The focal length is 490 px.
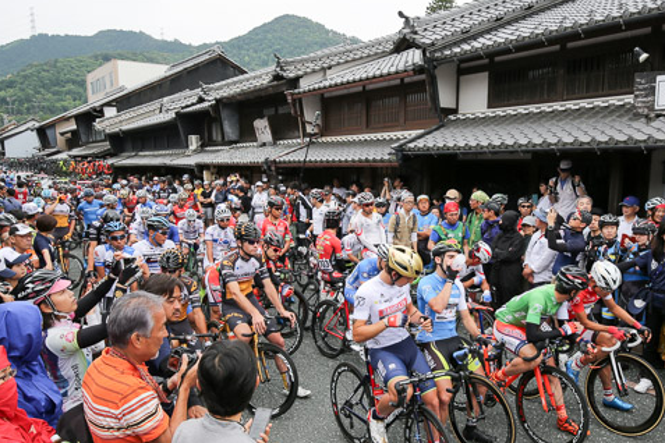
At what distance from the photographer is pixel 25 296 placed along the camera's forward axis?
13.7 ft

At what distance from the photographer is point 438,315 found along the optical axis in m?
5.44

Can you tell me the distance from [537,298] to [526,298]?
189 millimetres

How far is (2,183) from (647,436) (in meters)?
26.9

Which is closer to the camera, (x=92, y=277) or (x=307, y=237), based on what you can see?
(x=92, y=277)

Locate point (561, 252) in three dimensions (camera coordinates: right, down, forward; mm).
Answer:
(3735, 510, 7645)

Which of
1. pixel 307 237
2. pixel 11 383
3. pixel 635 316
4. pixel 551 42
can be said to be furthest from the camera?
pixel 307 237

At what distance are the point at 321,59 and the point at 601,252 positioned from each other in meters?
16.4

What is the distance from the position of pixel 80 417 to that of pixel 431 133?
35.5 ft

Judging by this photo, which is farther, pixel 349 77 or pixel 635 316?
pixel 349 77

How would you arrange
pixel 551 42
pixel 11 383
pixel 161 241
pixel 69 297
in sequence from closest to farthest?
pixel 11 383 → pixel 69 297 → pixel 161 241 → pixel 551 42

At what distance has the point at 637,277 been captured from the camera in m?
6.85

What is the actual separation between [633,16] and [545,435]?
7620mm

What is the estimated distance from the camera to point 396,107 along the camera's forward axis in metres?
15.1

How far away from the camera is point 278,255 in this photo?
8.81 m

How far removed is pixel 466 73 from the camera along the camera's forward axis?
13.0 metres

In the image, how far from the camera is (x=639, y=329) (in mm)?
5696

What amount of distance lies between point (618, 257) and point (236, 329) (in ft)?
19.1

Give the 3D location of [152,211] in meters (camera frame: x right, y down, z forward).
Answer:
(-4.27, -0.21, 12.33)

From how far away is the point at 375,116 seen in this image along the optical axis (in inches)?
629

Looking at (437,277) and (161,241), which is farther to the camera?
(161,241)

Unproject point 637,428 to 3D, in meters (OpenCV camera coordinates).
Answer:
(3.45, 2.33, 5.05)

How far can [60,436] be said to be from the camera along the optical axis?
11.0 feet
